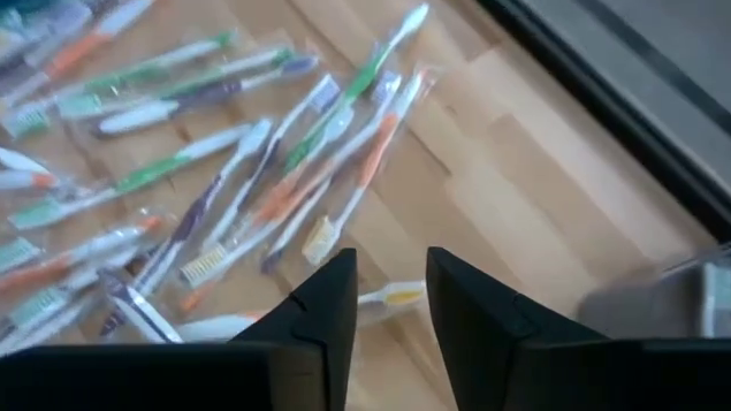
1. Roughly how far is the point at (279, 58) from the point at (600, 124) in the actual scene?
Around 10.6 in, point to point.
2. What's the camera's distance to the point at (84, 94)?
The point at (84, 94) sits about 11.6 in away.
3. What's the camera's distance to the point at (600, 124)?
I'd estimate 11.9 in.
4. Need depth of the point at (457, 130) from the camera.
11.8 in or so.
5. Estimate how far from the lens the point at (279, 58) is.
Close to 12.2 in.
6. What's the range from the camera to the point at (518, 15)?
The camera is 12.5 in from the point at (518, 15).
